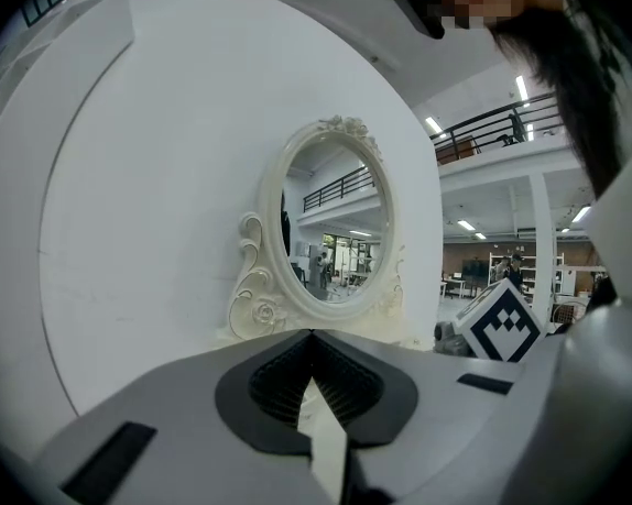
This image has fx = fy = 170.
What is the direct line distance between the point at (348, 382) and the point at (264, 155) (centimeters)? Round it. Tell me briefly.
52 centimeters or so.
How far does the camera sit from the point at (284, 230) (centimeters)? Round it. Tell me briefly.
Estimated at 43 centimeters.
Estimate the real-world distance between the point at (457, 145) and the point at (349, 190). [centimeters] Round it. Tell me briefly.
Around 346 centimeters, point to point.
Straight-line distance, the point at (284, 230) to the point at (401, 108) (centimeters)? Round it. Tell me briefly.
~115 centimeters
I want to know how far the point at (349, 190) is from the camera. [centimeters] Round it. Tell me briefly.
That's 60 centimeters.
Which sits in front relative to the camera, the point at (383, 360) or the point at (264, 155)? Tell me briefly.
Closer: the point at (383, 360)
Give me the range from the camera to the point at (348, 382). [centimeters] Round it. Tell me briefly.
Roughly 7 centimeters.
